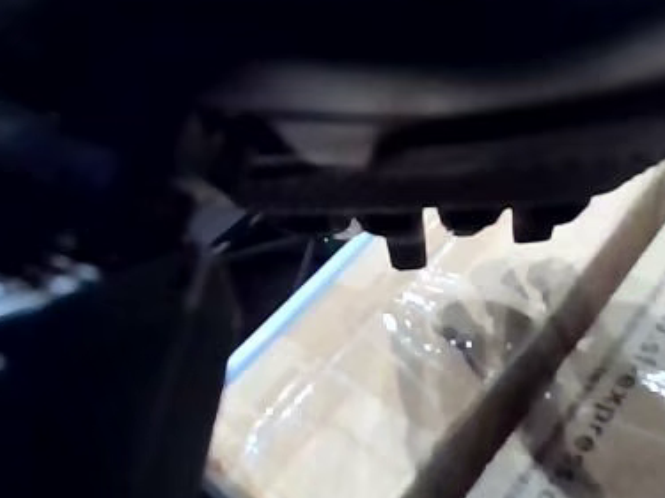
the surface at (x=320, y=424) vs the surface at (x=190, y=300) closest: the surface at (x=190, y=300)
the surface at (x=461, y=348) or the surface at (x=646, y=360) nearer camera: the surface at (x=646, y=360)
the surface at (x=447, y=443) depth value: 15.6 cm
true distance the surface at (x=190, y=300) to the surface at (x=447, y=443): 12.2 cm
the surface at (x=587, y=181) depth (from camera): 6.6 cm
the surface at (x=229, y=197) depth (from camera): 7.3 cm
